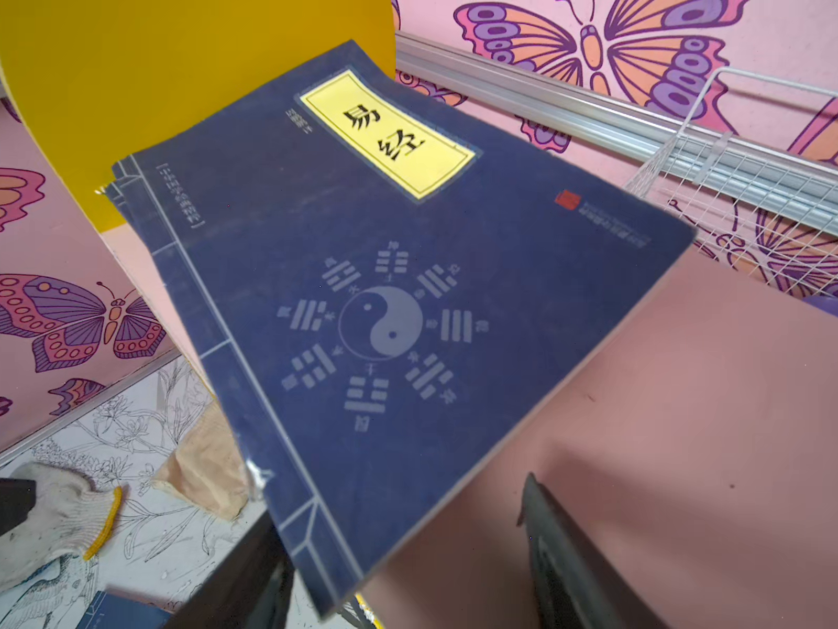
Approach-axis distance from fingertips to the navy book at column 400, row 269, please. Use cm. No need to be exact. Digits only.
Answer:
5
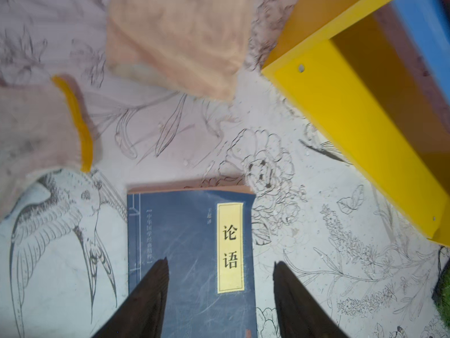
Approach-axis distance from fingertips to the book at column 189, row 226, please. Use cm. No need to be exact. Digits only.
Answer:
9
